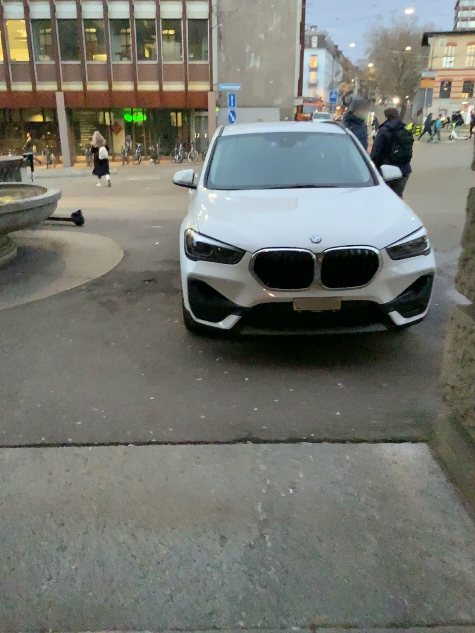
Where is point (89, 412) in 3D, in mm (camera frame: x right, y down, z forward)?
(-810, 568, 2896)

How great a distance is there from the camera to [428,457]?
2465 mm

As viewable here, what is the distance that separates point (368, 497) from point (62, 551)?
1.23 m

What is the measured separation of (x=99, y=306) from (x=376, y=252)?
2.50m

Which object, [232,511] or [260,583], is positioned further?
[232,511]

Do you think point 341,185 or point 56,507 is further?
point 341,185

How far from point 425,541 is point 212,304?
2020 millimetres

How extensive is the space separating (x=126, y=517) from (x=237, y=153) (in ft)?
11.4

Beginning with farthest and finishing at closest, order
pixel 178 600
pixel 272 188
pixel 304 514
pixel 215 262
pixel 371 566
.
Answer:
pixel 272 188
pixel 215 262
pixel 304 514
pixel 371 566
pixel 178 600

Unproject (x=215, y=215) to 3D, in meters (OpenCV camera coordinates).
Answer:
(-0.15, -0.66, 3.70)

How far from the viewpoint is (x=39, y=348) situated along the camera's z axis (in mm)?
3775

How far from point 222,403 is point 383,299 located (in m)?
1.24

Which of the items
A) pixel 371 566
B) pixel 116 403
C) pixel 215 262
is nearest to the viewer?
pixel 371 566

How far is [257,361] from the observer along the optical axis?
140 inches

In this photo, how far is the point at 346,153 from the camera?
4.75 m

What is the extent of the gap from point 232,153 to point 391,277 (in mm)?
2032

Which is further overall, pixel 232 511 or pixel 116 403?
pixel 116 403

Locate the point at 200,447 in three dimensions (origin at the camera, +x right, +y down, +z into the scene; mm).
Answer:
(-177, 679, 2590)

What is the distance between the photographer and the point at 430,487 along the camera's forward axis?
2.26 m

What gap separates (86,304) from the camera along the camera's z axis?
15.5 feet

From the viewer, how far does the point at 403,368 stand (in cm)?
346

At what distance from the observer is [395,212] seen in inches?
145

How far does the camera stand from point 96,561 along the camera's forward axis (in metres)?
1.87
